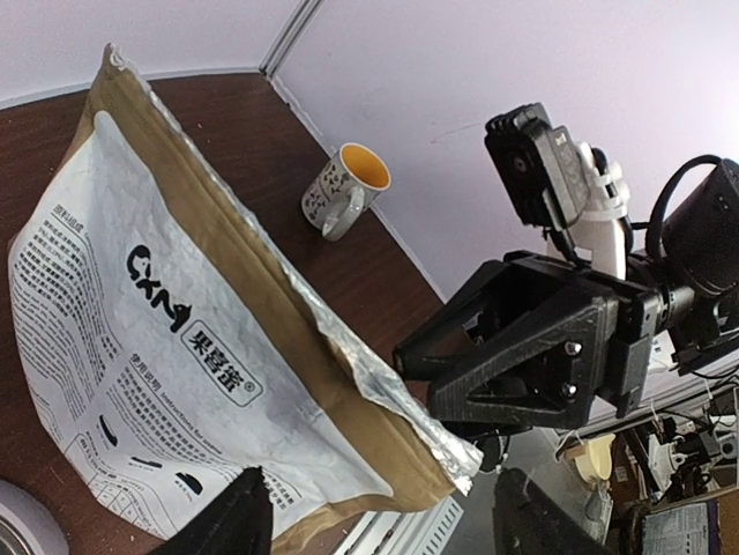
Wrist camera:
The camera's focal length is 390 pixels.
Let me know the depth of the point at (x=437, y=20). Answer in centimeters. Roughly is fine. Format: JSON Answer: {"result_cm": 55}
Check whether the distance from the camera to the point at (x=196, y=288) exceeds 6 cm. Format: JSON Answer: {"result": true}
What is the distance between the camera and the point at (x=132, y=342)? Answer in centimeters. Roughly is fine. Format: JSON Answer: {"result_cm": 15}
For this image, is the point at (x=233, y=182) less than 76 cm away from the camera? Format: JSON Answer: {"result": true}
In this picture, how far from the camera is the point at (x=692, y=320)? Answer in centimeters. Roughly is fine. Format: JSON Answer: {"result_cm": 20}
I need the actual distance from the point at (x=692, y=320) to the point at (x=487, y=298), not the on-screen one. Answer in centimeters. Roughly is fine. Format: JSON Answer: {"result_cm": 16}
